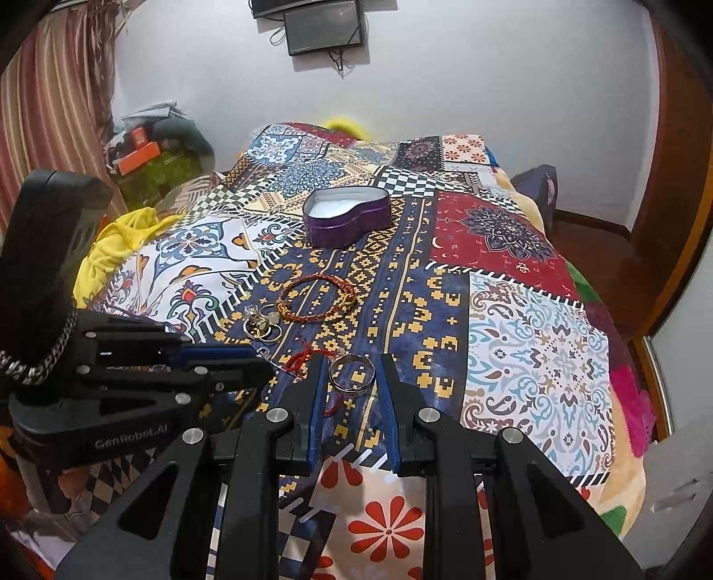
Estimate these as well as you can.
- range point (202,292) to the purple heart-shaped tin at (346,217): 15 centimeters.
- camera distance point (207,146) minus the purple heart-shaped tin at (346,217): 122 centimeters.
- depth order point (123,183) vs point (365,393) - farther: Point (123,183).
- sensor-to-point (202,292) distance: 21 centimeters.
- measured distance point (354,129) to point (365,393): 152 centimeters.
